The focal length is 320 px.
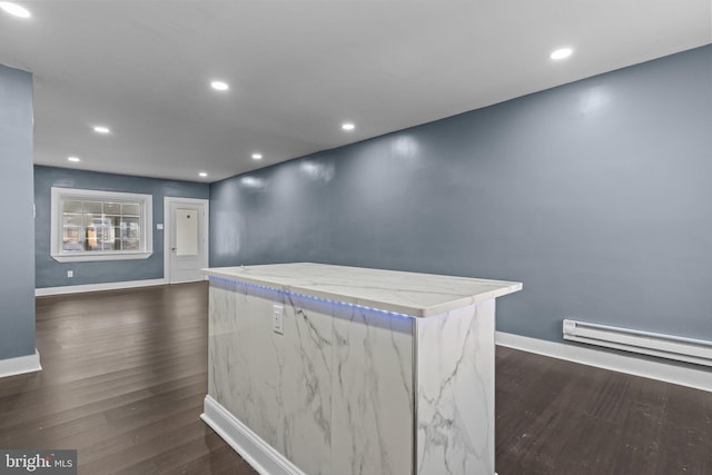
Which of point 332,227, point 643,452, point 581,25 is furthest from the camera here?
point 332,227

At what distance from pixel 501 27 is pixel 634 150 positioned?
1.60 m

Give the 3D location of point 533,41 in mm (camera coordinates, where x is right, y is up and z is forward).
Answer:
(1286, 1418, 2342)

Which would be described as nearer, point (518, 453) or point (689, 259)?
point (518, 453)

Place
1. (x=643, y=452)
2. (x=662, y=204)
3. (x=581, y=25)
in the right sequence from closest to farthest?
(x=643, y=452), (x=581, y=25), (x=662, y=204)

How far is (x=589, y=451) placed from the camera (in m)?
1.80

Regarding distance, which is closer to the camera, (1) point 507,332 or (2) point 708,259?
(2) point 708,259

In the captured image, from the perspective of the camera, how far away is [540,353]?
321 centimetres

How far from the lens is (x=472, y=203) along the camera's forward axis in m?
3.63

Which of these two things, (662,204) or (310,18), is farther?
(662,204)

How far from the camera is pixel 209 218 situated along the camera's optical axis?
844 cm

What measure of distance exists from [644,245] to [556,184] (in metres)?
0.85

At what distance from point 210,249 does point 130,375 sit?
19.7 feet

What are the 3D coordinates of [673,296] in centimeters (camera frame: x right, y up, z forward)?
(251, -47, 255)

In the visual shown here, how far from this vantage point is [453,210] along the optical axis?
378cm

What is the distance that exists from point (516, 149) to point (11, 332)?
4921mm

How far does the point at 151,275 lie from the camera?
7555mm

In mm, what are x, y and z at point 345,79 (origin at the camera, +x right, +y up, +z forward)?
(-95, 1427, 2920)

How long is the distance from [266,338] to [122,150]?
5.22 m

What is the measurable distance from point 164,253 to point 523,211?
769cm

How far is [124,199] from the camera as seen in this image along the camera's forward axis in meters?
7.26

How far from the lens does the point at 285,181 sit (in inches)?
242

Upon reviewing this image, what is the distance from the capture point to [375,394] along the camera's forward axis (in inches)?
47.1
